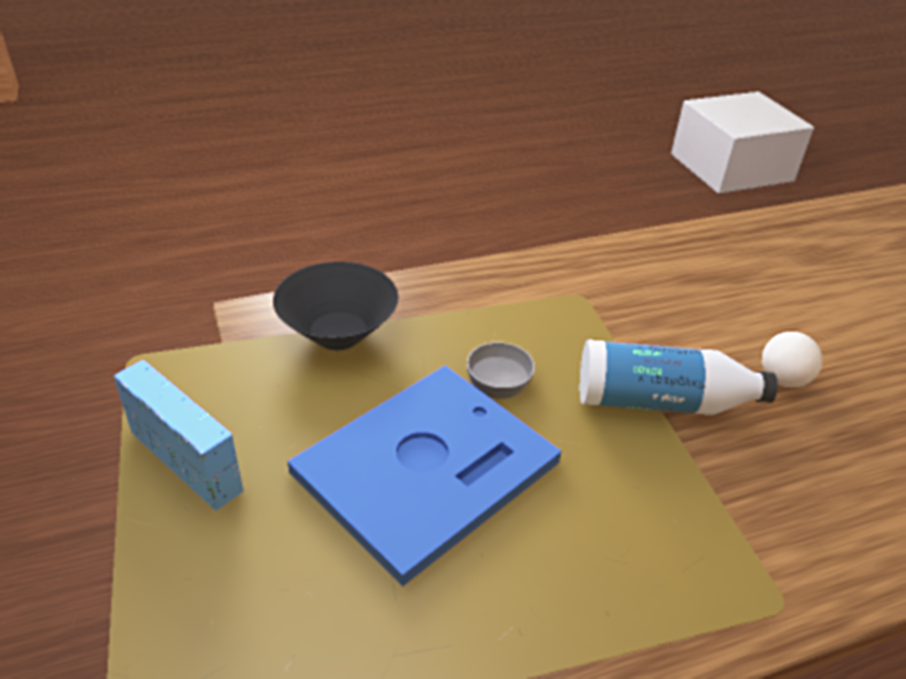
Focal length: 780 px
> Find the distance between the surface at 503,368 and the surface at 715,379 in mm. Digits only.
206
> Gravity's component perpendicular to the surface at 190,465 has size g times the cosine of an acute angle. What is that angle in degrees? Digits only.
90
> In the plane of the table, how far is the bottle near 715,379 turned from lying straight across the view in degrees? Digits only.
4
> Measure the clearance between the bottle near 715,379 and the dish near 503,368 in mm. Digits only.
48
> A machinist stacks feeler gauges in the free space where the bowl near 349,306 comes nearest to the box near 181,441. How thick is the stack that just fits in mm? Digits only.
133
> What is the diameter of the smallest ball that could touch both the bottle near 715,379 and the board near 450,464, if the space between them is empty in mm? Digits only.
62
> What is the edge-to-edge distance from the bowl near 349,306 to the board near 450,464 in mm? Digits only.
68
